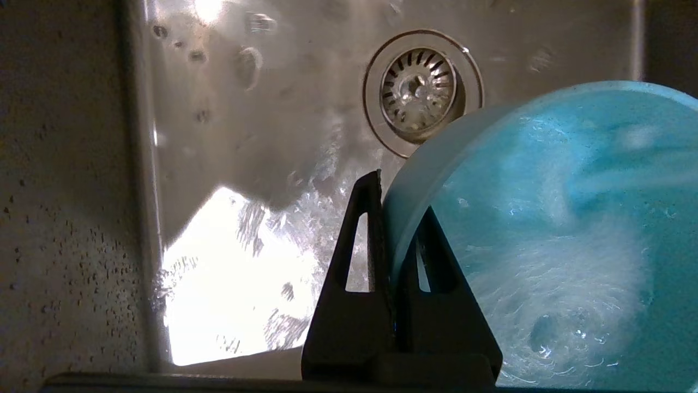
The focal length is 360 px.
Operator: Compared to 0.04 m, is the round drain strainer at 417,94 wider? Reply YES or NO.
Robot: YES
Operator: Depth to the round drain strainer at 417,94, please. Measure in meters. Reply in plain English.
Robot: Relative to the camera, the round drain strainer at 417,94 sits at a depth of 0.314 m.
